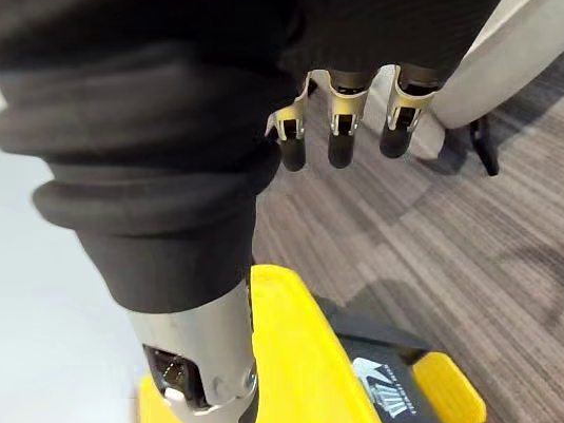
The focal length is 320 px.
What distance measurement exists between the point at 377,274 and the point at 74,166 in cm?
69.7

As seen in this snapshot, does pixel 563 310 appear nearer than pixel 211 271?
No

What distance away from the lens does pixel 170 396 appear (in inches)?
2.74

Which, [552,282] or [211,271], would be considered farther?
[552,282]

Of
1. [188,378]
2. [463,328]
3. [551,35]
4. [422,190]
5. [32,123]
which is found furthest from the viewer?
[422,190]

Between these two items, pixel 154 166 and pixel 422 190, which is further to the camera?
pixel 422 190

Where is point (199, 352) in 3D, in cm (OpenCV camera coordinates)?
(-1.6, 2.9, 6.4)

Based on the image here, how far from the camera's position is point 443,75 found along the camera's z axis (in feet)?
0.324

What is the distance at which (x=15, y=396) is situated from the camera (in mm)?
406

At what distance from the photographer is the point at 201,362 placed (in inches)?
2.57

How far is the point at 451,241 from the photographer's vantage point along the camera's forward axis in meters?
0.609

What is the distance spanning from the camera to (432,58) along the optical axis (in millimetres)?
79

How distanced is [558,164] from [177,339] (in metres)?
0.704

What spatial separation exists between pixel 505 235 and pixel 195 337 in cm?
64.6

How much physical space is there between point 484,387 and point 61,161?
2.091 feet

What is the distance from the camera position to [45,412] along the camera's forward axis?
41.3cm

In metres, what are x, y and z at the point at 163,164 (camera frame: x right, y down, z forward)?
(-0.017, -0.007, 0.049)

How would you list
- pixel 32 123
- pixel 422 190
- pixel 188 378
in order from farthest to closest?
pixel 422 190, pixel 188 378, pixel 32 123

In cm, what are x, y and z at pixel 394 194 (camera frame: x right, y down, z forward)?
(26.6, -3.9, 73.1)

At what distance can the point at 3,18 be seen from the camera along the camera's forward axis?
1.51 inches

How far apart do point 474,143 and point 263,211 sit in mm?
631

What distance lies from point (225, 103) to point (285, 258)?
86.2 cm

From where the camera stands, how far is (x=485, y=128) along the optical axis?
606 mm
